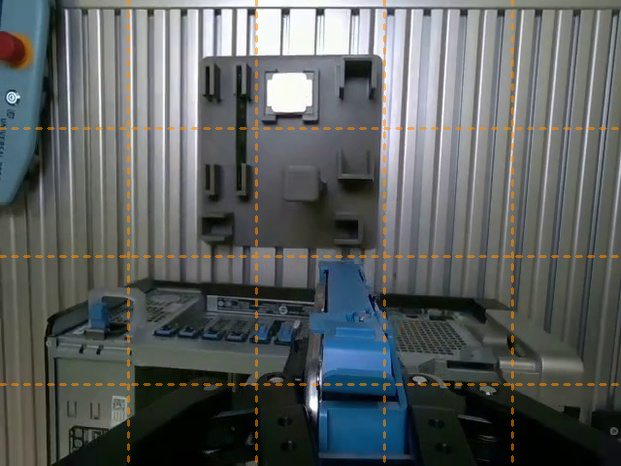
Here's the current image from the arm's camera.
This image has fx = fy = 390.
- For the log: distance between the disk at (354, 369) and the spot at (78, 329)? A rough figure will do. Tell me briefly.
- Around 30 centimetres.
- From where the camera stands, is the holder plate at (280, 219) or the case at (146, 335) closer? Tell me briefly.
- The case is closer.
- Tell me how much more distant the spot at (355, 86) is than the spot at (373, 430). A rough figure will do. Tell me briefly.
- About 33 centimetres.
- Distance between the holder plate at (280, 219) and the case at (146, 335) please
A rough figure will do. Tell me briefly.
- About 19 centimetres apart.
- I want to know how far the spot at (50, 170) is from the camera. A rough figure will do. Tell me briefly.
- Around 46 centimetres.
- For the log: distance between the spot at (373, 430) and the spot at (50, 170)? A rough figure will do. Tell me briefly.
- I get 51 centimetres.
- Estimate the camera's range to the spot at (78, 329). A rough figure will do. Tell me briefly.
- Roughly 32 centimetres.
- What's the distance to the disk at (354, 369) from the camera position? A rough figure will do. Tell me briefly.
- Close to 11 centimetres.
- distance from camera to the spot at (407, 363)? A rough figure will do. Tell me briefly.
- It's about 29 centimetres away.
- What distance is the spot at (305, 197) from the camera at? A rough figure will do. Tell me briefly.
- 30 centimetres.
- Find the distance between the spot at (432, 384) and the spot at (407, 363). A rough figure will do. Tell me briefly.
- I get 19 centimetres.
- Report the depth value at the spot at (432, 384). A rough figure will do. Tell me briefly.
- It's roughly 11 centimetres from the lens.
